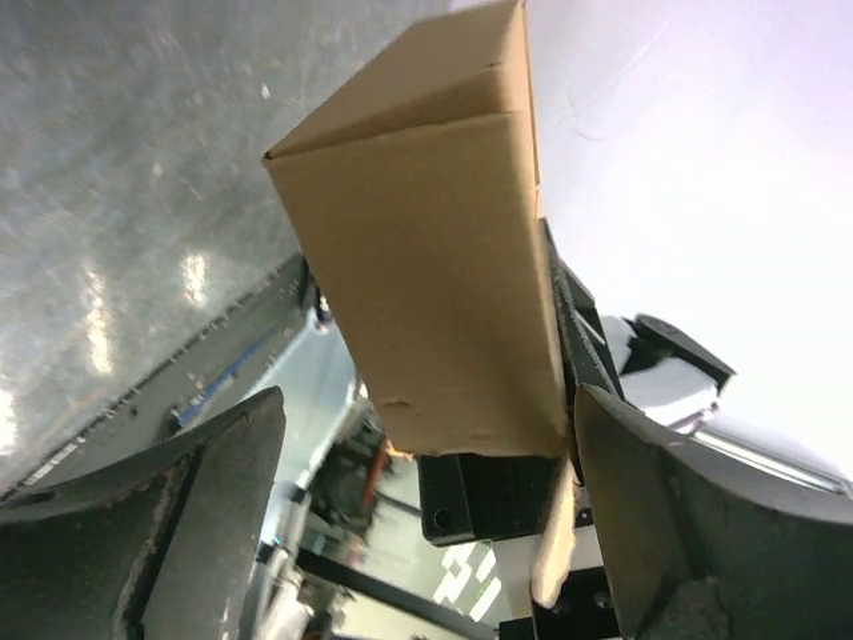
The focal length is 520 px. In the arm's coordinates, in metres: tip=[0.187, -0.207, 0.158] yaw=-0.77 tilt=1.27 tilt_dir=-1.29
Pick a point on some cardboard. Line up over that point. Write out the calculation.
Cardboard: at (407, 180)
Spot straight below the gripper: (426, 389)
Error right in the image ≈ 0.033 m (measured in the arm's xy plane; from this camera angle, the point appears left of the landing spot)
Error up in the image ≈ 0.055 m
Image right, in the arm's axes = (cos(yaw), sin(yaw)) = (cos(-0.77), sin(-0.77)) = (0.718, -0.696)
Image up, in the arm's axes = (-sin(yaw), cos(yaw)) = (0.696, 0.718)
Move = error right × image right + error up × image up = 0.033 × (0.718, -0.696) + 0.055 × (0.696, 0.718) = (0.062, 0.017) m
Target = tip + move = (0.187, -0.207) + (0.062, 0.017) = (0.249, -0.190) m
Length of the move = √(0.062² + 0.017²) = 0.064 m
Lined up before the move (within 0.02 m)? 0.064 ≥ 0.02, so no
